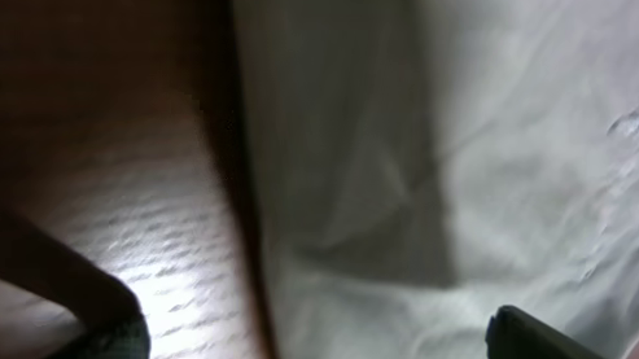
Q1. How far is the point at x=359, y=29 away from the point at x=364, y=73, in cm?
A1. 1

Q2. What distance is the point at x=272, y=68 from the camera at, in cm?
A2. 9

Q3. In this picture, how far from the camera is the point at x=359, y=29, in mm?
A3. 103

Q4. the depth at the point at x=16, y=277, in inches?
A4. 3

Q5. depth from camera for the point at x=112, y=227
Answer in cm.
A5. 9

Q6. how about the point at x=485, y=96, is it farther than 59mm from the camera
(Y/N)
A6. Y

